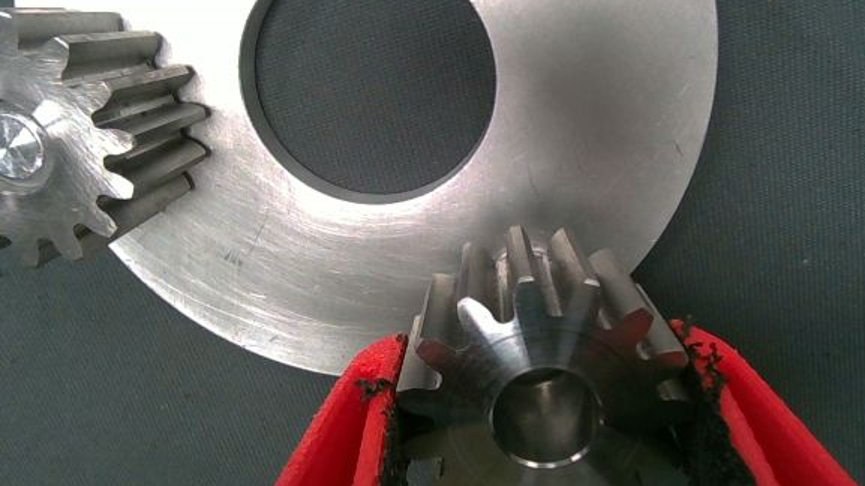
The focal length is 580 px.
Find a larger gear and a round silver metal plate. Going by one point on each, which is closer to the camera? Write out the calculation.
Larger gear: pixel (543, 402), depth ≈ 8.3 cm
Round silver metal plate: pixel (600, 35), depth ≈ 11.4 cm
Depths: 8.3 < 11.4
Answer: larger gear
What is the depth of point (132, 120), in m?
0.098
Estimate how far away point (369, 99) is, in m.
0.122
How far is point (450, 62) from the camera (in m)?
0.120
